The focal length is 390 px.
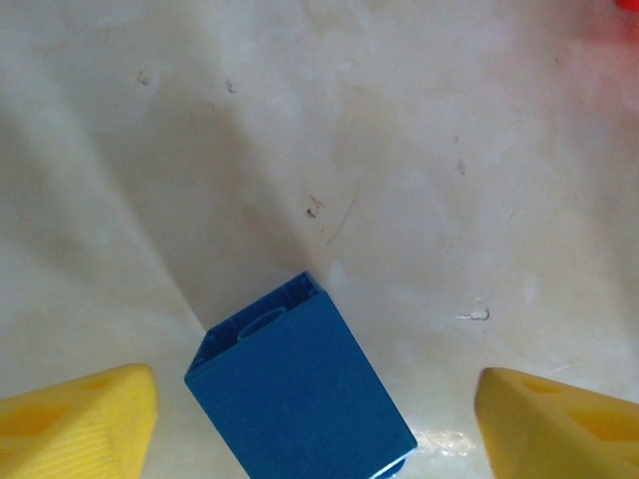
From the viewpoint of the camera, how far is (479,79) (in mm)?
109

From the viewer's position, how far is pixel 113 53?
97 millimetres

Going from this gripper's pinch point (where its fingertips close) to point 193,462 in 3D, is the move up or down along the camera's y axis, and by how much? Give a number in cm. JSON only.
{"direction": "down", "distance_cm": 2.5}

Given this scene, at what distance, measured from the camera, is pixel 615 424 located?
7.0 cm

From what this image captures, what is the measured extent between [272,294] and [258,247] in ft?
0.04

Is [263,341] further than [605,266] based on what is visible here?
No

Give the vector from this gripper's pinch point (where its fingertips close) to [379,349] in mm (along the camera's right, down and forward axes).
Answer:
(18, -4, 17)

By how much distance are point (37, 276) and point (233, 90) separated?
0.225ft

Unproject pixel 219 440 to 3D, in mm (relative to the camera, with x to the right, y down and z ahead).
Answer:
(-26, 54, 106)

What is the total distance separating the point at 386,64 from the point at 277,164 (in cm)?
4.0

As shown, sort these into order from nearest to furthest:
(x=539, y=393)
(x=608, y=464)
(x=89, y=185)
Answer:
1. (x=608, y=464)
2. (x=539, y=393)
3. (x=89, y=185)

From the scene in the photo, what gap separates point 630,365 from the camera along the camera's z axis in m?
0.12

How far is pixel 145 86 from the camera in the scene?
0.10m

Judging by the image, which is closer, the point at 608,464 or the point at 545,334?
the point at 608,464

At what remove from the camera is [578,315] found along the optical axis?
11.7 centimetres

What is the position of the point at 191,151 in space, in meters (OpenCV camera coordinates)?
(-0.031, -0.024, 0.101)

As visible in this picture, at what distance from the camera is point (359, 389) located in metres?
0.08

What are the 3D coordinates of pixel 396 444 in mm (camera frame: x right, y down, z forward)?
(17, 40, 78)

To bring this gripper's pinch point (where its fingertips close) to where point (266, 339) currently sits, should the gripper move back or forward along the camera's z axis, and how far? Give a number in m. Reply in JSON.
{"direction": "back", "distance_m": 0.020}

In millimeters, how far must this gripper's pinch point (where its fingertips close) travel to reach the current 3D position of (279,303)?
22

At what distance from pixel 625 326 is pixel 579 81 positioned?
0.08 meters

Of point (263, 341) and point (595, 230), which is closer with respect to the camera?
point (263, 341)

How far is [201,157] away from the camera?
3.99 inches

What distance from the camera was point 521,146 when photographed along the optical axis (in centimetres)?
11.2

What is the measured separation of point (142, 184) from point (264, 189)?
0.03 m

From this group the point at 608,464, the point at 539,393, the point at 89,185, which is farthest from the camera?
the point at 89,185
